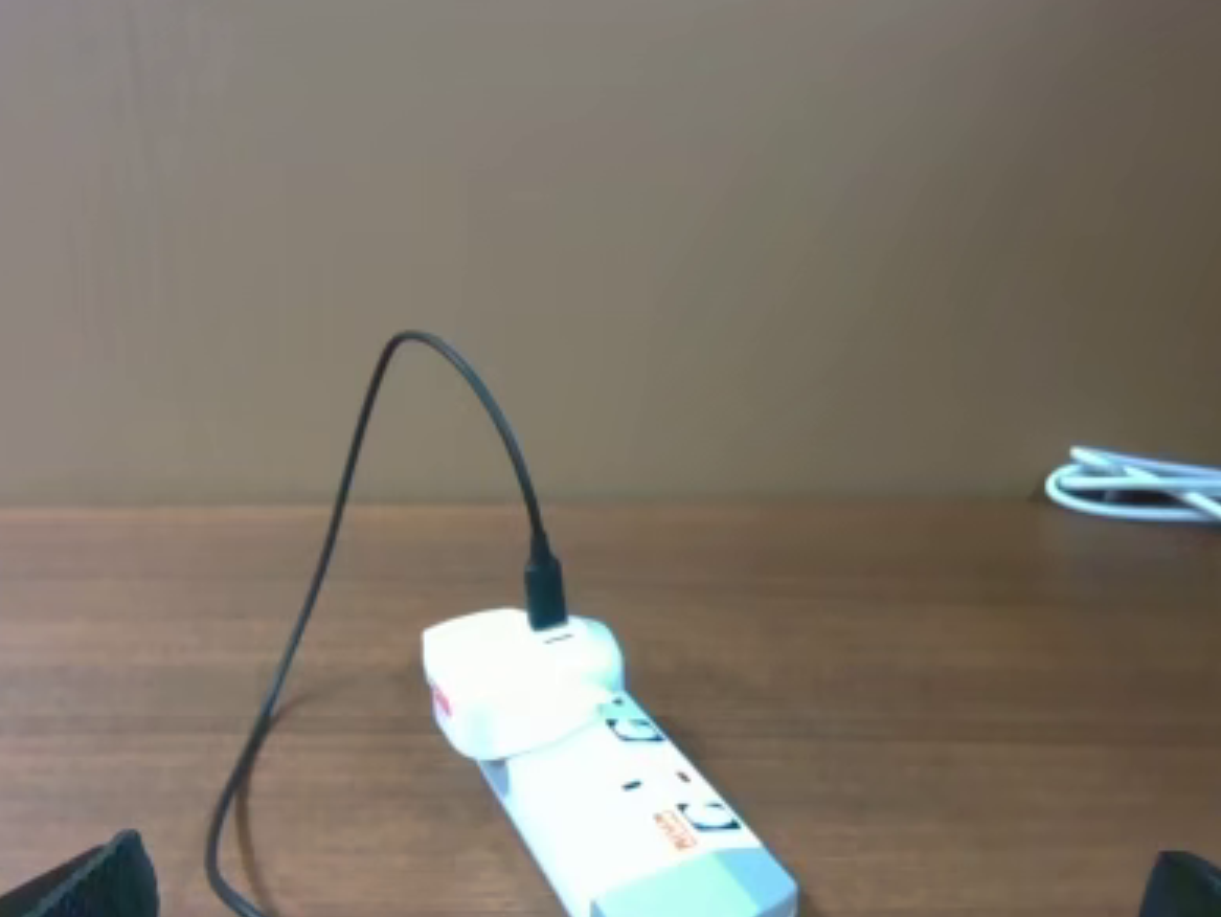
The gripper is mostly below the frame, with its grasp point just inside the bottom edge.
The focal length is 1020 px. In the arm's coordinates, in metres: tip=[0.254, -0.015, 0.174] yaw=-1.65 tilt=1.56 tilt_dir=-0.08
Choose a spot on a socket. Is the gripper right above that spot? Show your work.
Socket: pixel (610, 811)
Where the gripper would land: below the image
Offset right in the image ≈ -0.010 m
Offset up in the image ≈ 0.202 m
Image right, in the arm's axes = (cos(yaw), sin(yaw)) = (cos(-1.65), sin(-1.65)) = (-0.079, -0.997)
Image up, in the arm's axes = (-sin(yaw), cos(yaw)) = (0.997, -0.079)
Move = offset right × image right + offset up × image up = -0.010 × (-0.079, -0.997) + 0.202 × (0.997, -0.079) = (0.202, -0.006) m
Goal = tip + move = (0.254, -0.015) + (0.202, -0.006) = (0.456, -0.021) m
Length of the move = √(0.202² + (-0.006)²) = 0.202 m
Lined up (within 0.02 m)? 0.202 ≥ 0.02, so no
